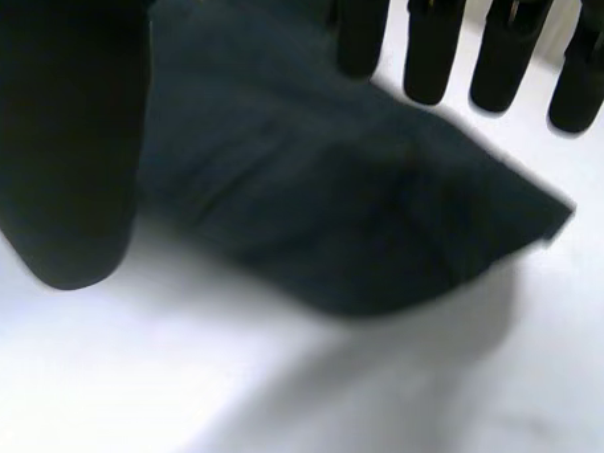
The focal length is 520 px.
- Now find how far point 208,435 is from point 374,384. Use mm. Roughly is fine. Leave out the unit.
= 80
- distance from camera to point 192,445? Use mm. Roughly is fine. Leave out the unit.
= 223
- Depth reading at point 134,449? Use mm. Roughly is fine. Leave out the unit.
= 219
